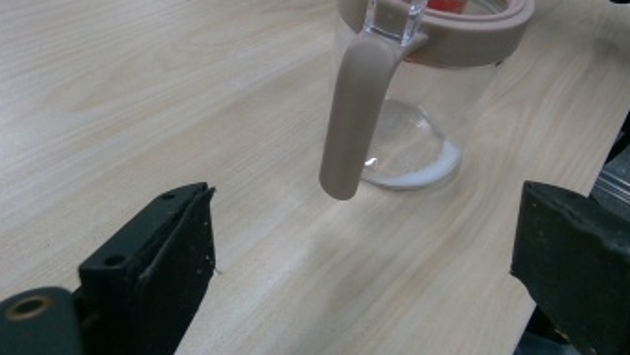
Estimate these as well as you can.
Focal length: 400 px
deeper of the point at (605, 276) and the point at (286, 65):
the point at (286, 65)
relative depth the point at (242, 10) wrt the point at (236, 291):
15 cm
the point at (299, 74) compared to the point at (198, 273), nearer:
the point at (198, 273)
the point at (483, 98) depth (from camera):
26 cm
est. distance the point at (605, 276) to the point at (286, 65):
23 cm
the point at (483, 98) to the point at (198, 273) straight line:
24 cm
